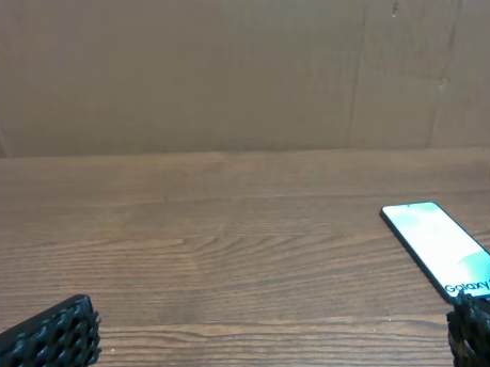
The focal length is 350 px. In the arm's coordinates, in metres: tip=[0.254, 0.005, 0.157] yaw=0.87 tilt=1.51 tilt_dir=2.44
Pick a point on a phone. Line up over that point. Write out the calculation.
Phone: at (458, 265)
Going straight down, the gripper lands: below the picture
Gap right in the picture ≈ 0.196 m
Gap up in the picture ≈ 0.199 m
Picture right, in the arm's axes = (cos(yaw), sin(yaw)) = (cos(0.87), sin(0.87)) = (0.645, 0.764)
Picture up, in the arm's axes = (-sin(yaw), cos(yaw)) = (-0.764, 0.645)
Move = gap right · picture right + gap up · picture up = 0.196 · (0.645, 0.764) + 0.199 · (-0.764, 0.645) = (-0.026, 0.278) m
New position = tip + move = (0.254, 0.005) + (-0.026, 0.278) = (0.228, 0.283) m
Distance to move = √((-0.026)² + 0.278²) = 0.279 m
Lined up already (within 0.02 m)? 0.279 ≥ 0.02, so no
